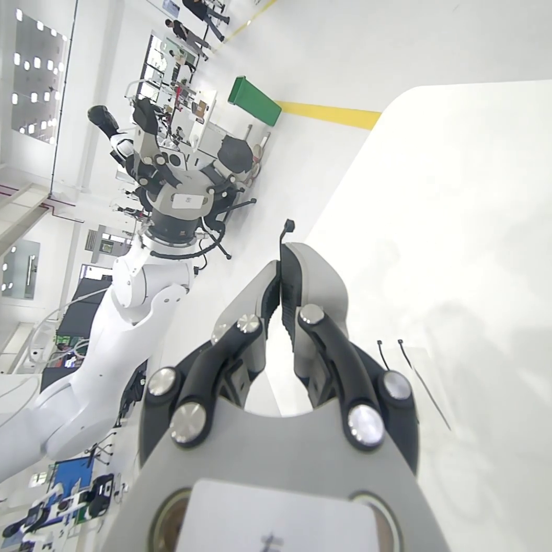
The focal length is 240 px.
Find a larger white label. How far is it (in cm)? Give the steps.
Location: (280, 529)
Opposite edges: (185, 515), (375, 515)
Apparent span = 375 - 185 = 190 px
True span ≈ 3.6 cm
Depth = focal length × true span / apparent span = 240 × 3.6 / 190 = 4.5 cm
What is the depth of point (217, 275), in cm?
270.2
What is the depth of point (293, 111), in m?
2.170
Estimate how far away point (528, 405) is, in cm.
20.4
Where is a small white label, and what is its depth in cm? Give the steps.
Location: (188, 200)
Opposite edges: (172, 200), (203, 202)
Apparent span = √((203 - 172)² + (202 - 200)²) = 31 px
True span ≈ 3.6 cm
Depth = focal length × true span / apparent span = 240 × 3.6 / 31 = 27.9 cm
